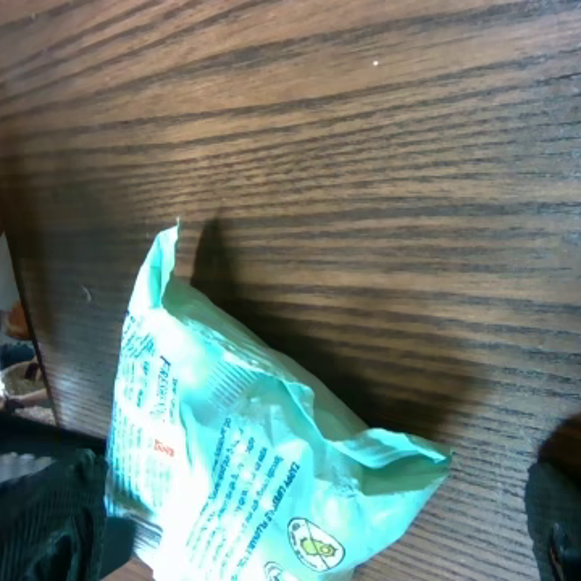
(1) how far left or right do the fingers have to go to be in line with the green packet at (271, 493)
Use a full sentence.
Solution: The lateral move that lines the hand up with the green packet at (271, 493) is 1.1 centimeters left.
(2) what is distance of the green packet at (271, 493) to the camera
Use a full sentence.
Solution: The picture puts the green packet at (271, 493) at a depth of 10.2 centimeters.
